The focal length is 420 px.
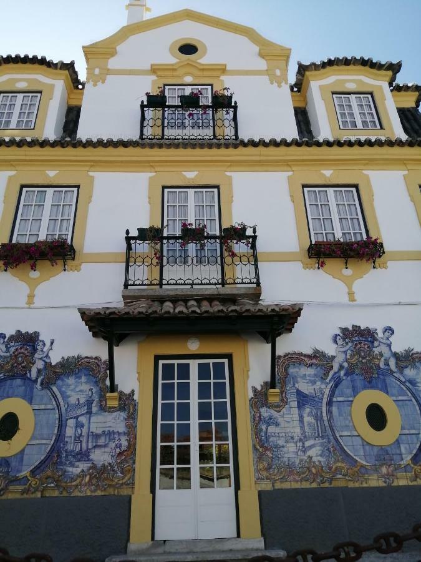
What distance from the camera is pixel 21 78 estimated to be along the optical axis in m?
10.3

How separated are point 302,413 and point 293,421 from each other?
199 mm

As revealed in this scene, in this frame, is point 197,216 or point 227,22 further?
point 227,22

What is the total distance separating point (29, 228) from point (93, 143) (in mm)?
2144

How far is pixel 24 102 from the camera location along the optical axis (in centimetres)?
995

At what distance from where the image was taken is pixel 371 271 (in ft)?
25.6

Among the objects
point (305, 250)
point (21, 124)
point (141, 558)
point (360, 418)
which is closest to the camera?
point (141, 558)

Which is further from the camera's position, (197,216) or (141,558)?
(197,216)

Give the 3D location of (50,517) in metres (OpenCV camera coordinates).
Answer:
(-2.20, 3.25, 5.82)

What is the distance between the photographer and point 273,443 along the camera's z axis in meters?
6.39

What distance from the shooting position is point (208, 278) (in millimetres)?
7609

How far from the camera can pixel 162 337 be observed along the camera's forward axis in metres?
7.04

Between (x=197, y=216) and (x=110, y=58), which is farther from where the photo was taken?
(x=110, y=58)

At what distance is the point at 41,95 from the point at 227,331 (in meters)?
7.37

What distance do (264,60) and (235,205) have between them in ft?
15.5

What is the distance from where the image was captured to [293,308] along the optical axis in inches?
246

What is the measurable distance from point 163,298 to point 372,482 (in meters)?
4.28

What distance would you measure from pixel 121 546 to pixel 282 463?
251cm

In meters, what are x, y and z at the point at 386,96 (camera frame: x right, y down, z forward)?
(4.26, -4.46, 10.25)

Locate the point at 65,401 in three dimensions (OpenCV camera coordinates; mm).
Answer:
(-2254, 1862, 6562)

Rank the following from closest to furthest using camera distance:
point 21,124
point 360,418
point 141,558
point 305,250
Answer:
point 141,558, point 360,418, point 305,250, point 21,124

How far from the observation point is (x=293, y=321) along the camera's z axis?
264 inches

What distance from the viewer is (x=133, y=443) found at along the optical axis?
6336 mm
